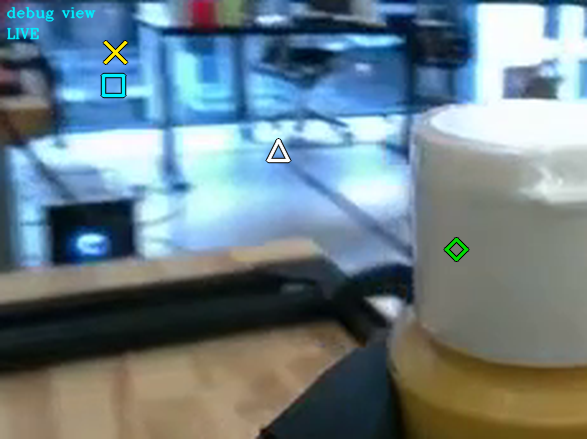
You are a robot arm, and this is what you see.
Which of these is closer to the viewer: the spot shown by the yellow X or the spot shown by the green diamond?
spot shown by the green diamond
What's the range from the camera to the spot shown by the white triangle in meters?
4.92
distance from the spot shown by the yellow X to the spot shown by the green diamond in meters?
4.44
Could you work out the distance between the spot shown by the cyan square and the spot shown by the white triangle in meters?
0.99
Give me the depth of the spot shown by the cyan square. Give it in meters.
4.40
